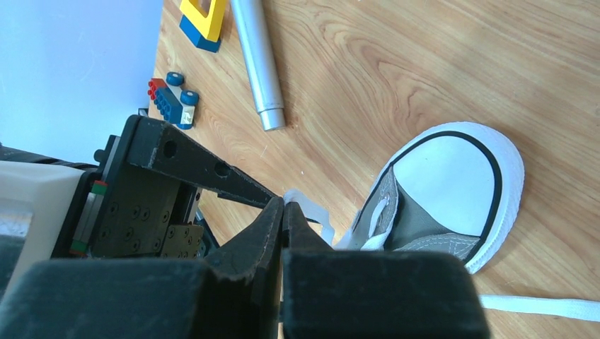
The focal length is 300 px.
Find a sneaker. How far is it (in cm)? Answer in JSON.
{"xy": [440, 207], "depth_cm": 18.2}
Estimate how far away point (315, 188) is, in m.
0.32
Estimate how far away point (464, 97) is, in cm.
20.5
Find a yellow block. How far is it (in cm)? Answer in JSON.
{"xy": [206, 21], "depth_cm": 38.8}
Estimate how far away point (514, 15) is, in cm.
17.9
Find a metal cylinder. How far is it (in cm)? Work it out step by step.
Position in the image: (248, 13)
Opposite edges: (246, 66), (274, 60)
Size in the image = sqrt((274 - 246)^2 + (66 - 60)^2) = 29 px
True size ≈ 3.0 cm
Distance from the camera = focal length * true size / size in the image = 300 * 3.0 / 29 = 31.0 cm
